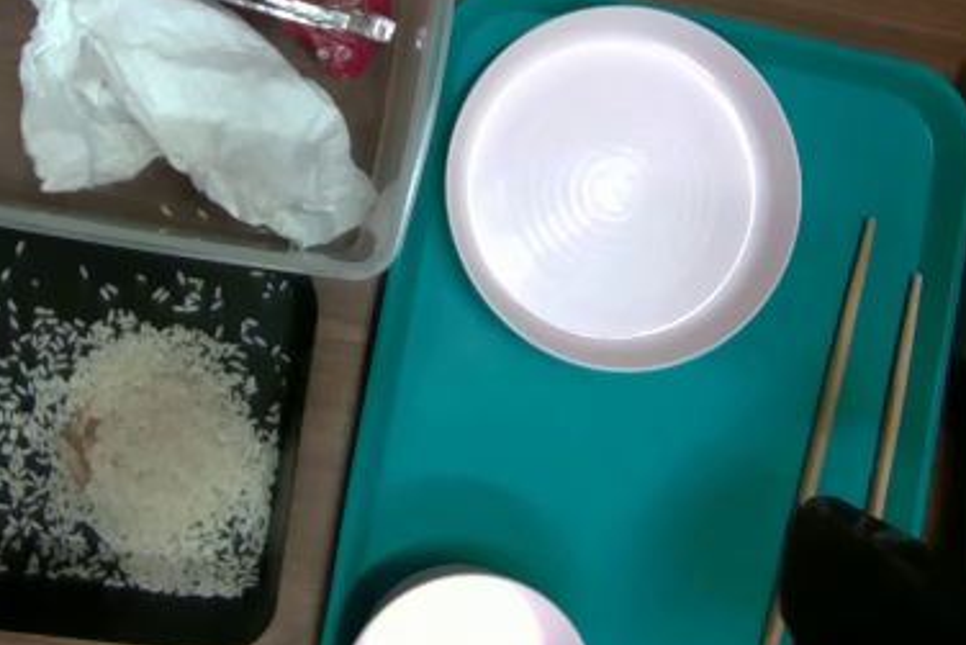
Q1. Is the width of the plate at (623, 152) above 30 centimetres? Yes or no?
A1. no

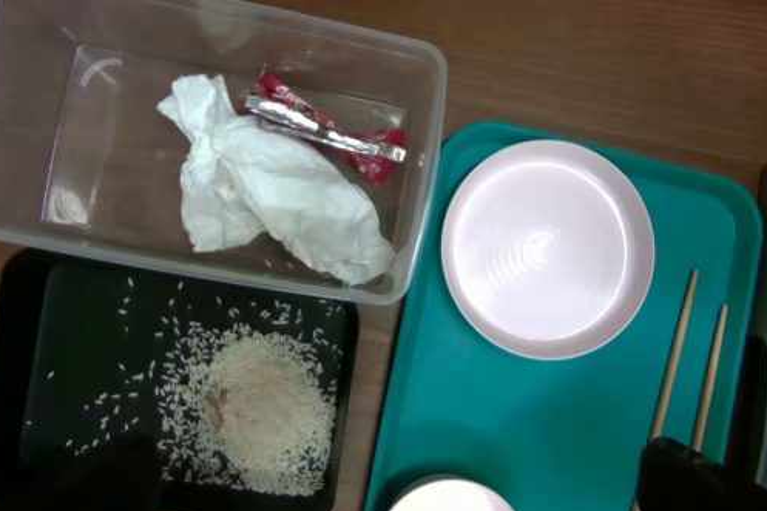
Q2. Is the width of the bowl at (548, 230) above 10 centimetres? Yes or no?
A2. yes

